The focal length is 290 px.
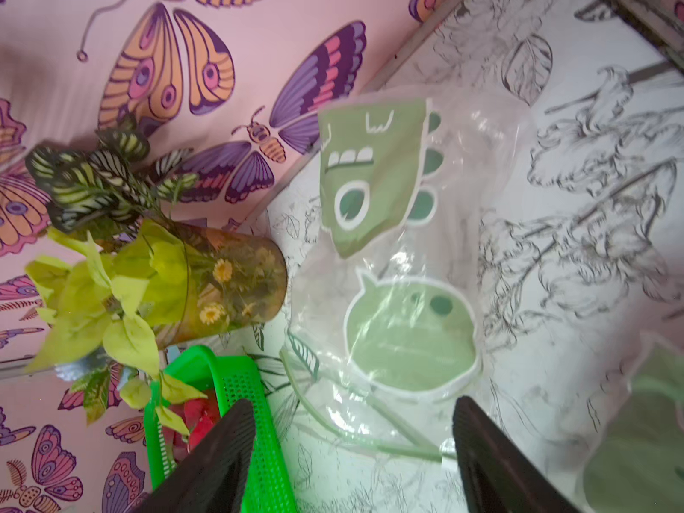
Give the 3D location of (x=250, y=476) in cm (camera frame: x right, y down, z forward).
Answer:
(-13.2, 29.8, 42.9)

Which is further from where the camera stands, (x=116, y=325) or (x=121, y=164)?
(x=121, y=164)

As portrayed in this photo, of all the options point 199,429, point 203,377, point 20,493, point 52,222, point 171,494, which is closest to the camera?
point 171,494

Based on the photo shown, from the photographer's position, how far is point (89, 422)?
331 mm

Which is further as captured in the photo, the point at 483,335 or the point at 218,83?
the point at 218,83

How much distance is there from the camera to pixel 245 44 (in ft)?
1.067

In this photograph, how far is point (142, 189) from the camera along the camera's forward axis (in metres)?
0.360

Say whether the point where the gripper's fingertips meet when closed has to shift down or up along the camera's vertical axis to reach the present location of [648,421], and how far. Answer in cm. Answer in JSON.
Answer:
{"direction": "down", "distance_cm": 4.7}

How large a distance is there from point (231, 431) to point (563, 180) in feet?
1.058

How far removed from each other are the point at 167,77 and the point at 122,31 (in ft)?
0.167

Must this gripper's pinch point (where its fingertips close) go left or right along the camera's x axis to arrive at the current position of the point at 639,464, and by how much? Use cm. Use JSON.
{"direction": "right", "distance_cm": 17.9}

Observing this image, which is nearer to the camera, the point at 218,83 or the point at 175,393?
the point at 218,83

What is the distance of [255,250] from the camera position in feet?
1.487

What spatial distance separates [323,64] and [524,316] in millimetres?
368

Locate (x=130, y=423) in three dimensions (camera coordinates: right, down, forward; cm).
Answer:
(-58.8, 43.5, 83.4)

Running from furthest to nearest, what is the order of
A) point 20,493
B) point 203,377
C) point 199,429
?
1. point 20,493
2. point 203,377
3. point 199,429

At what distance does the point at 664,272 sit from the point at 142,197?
53.0cm

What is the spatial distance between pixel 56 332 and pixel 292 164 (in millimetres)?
364

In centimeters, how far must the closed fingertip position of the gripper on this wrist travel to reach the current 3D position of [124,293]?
21.6

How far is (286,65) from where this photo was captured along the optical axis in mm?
361

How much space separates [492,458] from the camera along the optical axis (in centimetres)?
7.0

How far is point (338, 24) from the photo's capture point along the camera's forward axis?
1.115 feet

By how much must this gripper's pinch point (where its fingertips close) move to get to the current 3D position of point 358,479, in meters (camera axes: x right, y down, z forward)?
(0.019, 0.228, 0.291)

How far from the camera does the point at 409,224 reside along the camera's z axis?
223mm

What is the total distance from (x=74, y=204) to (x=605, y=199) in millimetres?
495

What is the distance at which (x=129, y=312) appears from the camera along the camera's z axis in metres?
0.232

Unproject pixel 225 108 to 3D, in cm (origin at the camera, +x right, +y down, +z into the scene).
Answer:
(-15.2, -18.1, 38.1)
